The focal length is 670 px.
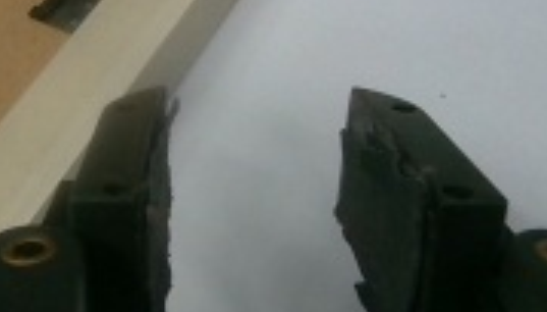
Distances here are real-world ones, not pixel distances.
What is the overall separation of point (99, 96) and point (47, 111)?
12mm

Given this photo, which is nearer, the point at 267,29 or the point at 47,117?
the point at 47,117

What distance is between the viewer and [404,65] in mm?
171

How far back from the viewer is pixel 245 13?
0.596 ft

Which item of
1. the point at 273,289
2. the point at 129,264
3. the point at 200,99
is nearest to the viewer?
the point at 129,264

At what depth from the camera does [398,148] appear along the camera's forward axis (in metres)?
0.089

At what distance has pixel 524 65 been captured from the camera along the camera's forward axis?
0.169 m

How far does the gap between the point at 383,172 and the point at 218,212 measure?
0.068 meters

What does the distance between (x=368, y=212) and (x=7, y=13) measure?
11.7cm

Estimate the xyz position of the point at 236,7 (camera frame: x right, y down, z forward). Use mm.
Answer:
(-11, -41, 183)

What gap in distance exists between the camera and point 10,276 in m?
0.065

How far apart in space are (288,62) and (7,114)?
0.072 meters

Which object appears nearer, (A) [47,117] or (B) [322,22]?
(A) [47,117]

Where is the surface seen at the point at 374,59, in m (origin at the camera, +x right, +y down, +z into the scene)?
(0.025, -0.025, 0.172)

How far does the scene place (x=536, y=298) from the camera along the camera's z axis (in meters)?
0.068

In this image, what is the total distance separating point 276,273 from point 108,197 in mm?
76

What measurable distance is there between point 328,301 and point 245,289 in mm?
17

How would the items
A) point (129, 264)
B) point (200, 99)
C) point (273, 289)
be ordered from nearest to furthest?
point (129, 264) < point (273, 289) < point (200, 99)

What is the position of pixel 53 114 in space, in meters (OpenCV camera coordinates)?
(-0.050, -0.009, 0.145)

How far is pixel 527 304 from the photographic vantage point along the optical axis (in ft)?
0.225

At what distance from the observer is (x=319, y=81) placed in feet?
0.556

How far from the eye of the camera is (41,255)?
7.0cm
